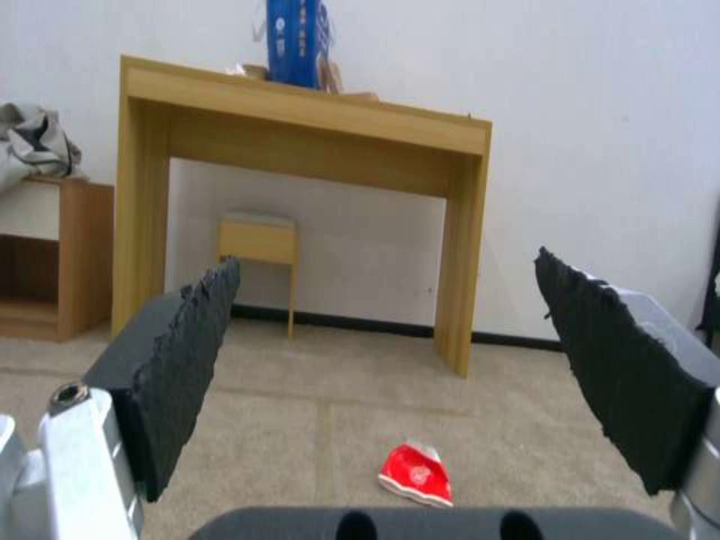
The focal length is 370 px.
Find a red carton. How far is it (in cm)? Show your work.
Pixel: (415, 475)
Edge pixels: (385, 462), (450, 483)
Size in pixels = √((450 - 385)² + (483 - 462)²) = 68 px
True size ≈ 14.9 cm
Depth = focal length · true size / size in pixels = 370 · 14.9 / 68 = 81.1 cm
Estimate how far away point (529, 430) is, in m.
1.134
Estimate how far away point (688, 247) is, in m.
2.014
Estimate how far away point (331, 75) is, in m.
1.491
